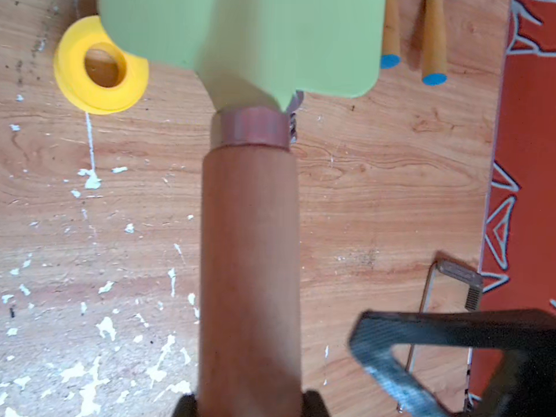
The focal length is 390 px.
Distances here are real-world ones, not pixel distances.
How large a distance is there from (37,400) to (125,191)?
0.500 feet

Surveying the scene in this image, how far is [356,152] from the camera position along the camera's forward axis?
429mm

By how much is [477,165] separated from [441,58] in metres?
0.190

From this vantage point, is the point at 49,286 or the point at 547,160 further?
the point at 547,160

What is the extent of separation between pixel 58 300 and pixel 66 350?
36 mm

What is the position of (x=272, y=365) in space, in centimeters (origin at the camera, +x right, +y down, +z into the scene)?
(-0.1, 3.0, 8.0)

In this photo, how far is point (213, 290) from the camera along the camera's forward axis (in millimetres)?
83

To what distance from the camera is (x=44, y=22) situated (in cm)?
24.2

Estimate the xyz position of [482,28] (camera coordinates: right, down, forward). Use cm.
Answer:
(27.1, -22.7, 53.9)

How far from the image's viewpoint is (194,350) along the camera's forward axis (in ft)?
1.118

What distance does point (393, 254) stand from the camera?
0.487 metres

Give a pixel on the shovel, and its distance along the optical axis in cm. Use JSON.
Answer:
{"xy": [246, 6], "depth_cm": 9.1}

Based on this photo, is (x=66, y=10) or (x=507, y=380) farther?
(x=66, y=10)

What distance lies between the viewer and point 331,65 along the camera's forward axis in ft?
0.338

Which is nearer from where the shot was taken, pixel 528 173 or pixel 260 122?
pixel 260 122

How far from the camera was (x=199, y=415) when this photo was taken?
8.3 cm

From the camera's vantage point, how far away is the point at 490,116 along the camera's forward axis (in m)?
0.576

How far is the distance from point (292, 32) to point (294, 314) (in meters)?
0.064
